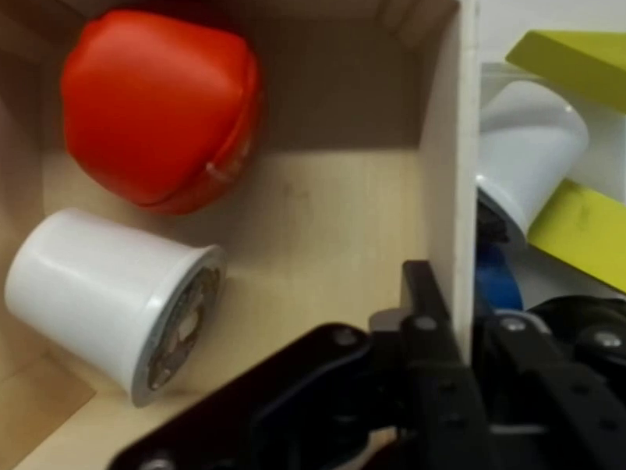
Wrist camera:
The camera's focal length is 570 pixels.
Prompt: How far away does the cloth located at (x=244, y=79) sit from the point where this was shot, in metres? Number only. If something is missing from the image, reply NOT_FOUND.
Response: NOT_FOUND

